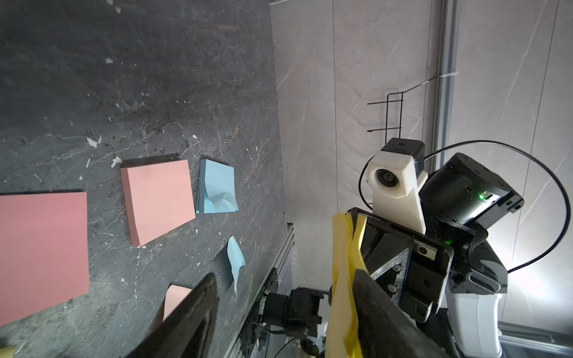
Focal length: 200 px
Report the depth value at the point at (x=52, y=125). Use inches. Digits only.
Answer:
6.0
Depth-wise, which is further back, the point at (x=405, y=321) or the point at (x=329, y=220)?
Answer:
point at (x=329, y=220)
Compute the depth of the point at (x=175, y=312) in camera coordinates. Use inches. Digits only.
Answer:
2.6
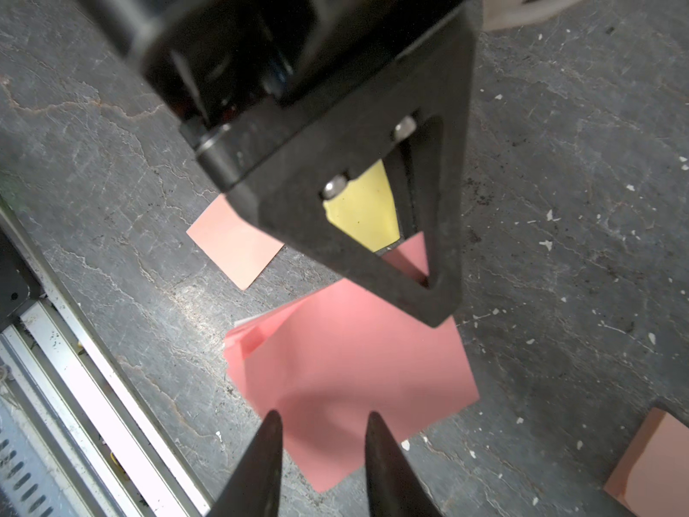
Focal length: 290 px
Report the depth value at the point at (x=102, y=403). Use inches. Digits only.
Answer:
9.4
Compute the depth of the point at (x=623, y=364) in camera coordinates. Use inches. Digits only.
Answer:
10.4
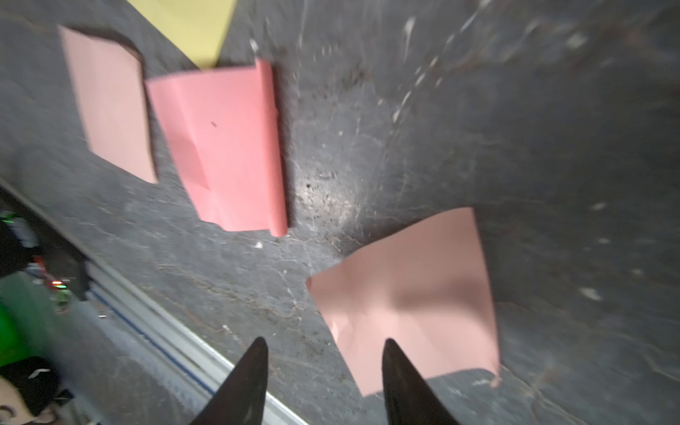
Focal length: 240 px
Report the depth value at the point at (x=153, y=293). Use inches. Digits only.
Answer:
8.7
Compute the depth of the point at (x=606, y=193) in camera coordinates. Use inches. Digits only.
Answer:
3.0
